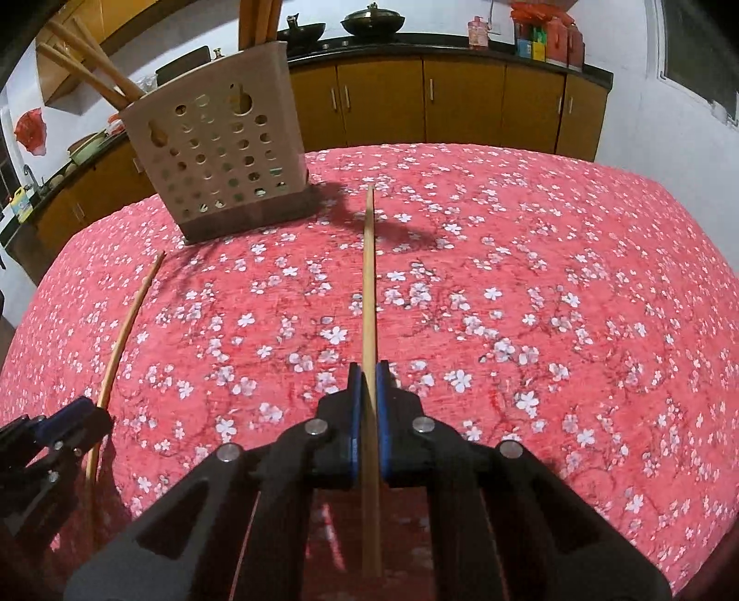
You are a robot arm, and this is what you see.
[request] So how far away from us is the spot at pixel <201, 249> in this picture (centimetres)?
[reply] 21.3cm
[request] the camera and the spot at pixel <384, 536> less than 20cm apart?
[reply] yep
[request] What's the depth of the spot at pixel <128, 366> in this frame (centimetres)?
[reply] 14.1cm
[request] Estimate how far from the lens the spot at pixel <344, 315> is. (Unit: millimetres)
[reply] 155mm
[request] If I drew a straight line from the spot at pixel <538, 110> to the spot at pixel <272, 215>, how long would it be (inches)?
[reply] 61.5in
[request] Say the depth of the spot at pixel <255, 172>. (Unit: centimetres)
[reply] 18.7cm
